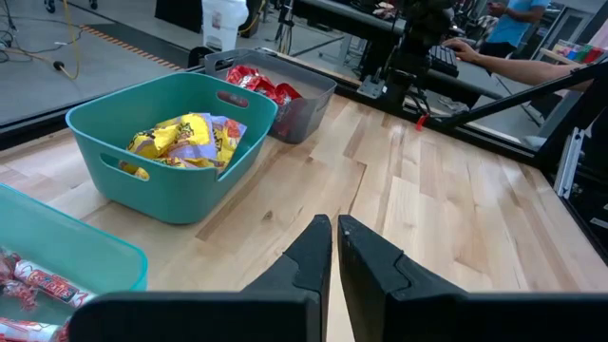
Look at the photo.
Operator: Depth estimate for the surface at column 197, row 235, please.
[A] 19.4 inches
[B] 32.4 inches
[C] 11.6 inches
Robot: [C] 11.6 inches
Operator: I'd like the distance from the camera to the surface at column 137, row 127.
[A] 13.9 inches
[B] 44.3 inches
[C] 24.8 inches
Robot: [A] 13.9 inches
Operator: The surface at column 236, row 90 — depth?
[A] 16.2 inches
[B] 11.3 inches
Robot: [A] 16.2 inches
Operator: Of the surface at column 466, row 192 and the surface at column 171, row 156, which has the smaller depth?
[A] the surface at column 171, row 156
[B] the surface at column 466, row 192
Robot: [A] the surface at column 171, row 156
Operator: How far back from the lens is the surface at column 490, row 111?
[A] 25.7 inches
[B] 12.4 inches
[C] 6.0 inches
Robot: [A] 25.7 inches
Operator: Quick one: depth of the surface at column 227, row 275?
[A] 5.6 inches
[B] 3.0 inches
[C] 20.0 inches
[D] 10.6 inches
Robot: [D] 10.6 inches
